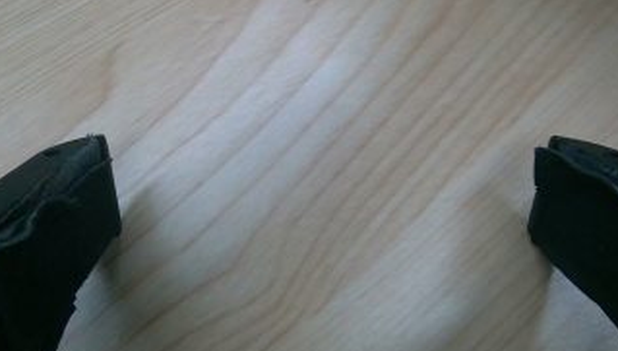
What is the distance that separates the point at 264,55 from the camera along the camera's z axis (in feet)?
0.361

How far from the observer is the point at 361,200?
0.319ft

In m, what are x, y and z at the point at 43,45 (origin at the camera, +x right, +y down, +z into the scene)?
(-0.071, -0.035, 0.108)

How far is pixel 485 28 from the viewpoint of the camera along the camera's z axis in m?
0.116

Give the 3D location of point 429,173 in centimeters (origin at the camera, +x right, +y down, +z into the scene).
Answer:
(2.8, -0.1, 10.0)

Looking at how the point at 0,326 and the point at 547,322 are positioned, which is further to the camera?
the point at 547,322

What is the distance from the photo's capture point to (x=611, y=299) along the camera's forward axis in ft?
0.236

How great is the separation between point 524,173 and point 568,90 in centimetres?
2.9

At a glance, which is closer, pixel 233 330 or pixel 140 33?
pixel 233 330

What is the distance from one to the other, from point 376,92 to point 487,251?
0.046 meters

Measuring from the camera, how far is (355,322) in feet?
0.287

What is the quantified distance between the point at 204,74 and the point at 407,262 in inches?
2.67

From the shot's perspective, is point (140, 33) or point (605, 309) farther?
point (140, 33)

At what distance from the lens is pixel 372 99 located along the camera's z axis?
0.107 meters

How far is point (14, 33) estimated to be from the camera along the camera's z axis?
0.109 meters

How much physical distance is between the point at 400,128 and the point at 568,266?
0.045 meters

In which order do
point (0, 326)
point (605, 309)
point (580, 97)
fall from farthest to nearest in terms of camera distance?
point (580, 97) > point (605, 309) > point (0, 326)

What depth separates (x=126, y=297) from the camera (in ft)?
0.286

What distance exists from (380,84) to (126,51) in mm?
68

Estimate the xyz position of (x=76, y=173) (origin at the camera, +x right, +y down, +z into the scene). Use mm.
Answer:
(-40, 0, 71)

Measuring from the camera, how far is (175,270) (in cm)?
9.0

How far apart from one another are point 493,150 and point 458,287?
0.035 metres

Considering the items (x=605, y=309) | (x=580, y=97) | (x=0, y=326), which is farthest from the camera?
(x=580, y=97)
